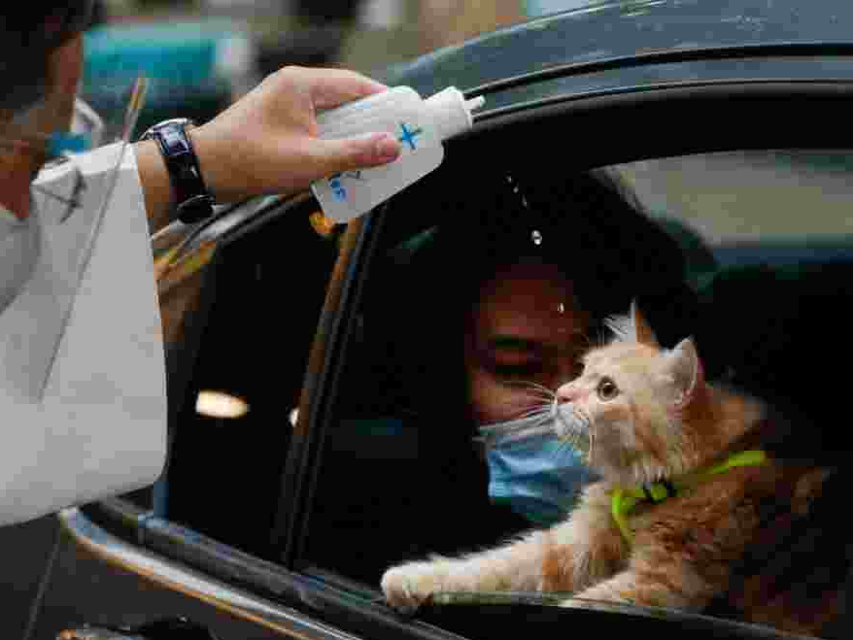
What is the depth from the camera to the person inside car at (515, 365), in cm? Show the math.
Edge pixels: (474, 209), (566, 512)
Real size parallel to the image plane ~ 21.7 cm
Size in pixels = sqrt((566 - 474)**2 + (512 - 209)**2) = 317 px
Focal length ~ 5310 px
Distance = focal length * real size / size in pixels = 5310 * 21.7 / 317 = 363.5 cm
